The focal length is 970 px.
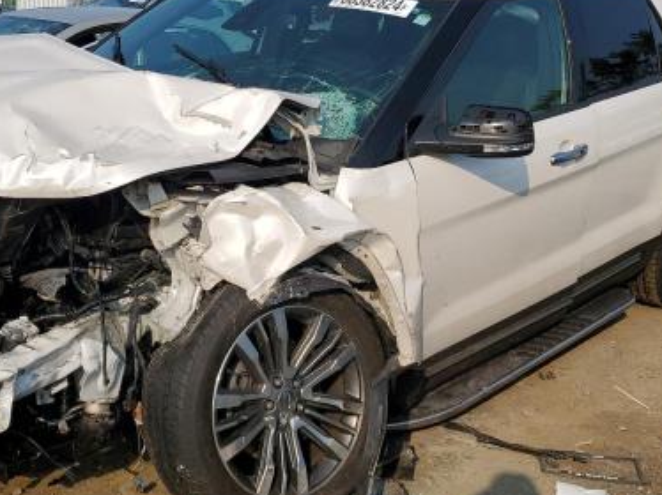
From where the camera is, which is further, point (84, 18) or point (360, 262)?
point (84, 18)

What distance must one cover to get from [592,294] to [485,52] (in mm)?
1541

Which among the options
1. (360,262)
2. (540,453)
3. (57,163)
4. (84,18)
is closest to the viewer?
(57,163)

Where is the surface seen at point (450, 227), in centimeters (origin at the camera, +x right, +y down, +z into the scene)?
(44, -8, 360)

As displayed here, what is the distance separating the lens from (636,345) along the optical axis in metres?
5.38

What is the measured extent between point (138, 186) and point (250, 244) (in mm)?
416

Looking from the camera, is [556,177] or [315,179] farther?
[556,177]

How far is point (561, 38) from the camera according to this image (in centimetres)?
430

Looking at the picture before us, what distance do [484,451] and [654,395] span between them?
116 centimetres

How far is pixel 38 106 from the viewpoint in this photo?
3011 millimetres

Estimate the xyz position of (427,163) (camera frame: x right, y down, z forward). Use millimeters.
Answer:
(341, -300, 3483)

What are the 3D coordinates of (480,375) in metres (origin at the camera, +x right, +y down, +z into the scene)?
(0.62, 0.54, 4.12)

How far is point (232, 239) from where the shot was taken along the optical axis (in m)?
2.92

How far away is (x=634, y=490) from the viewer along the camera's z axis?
12.7 ft

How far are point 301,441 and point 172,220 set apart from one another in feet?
3.02

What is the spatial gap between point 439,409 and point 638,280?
233 centimetres

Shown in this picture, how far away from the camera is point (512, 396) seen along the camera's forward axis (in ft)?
15.2

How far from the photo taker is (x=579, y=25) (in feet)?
14.5

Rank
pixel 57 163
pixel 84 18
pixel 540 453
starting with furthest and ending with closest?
pixel 84 18, pixel 540 453, pixel 57 163

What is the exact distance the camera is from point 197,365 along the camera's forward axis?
9.55 ft

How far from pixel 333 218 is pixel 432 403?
112 centimetres

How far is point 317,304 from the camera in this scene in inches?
126
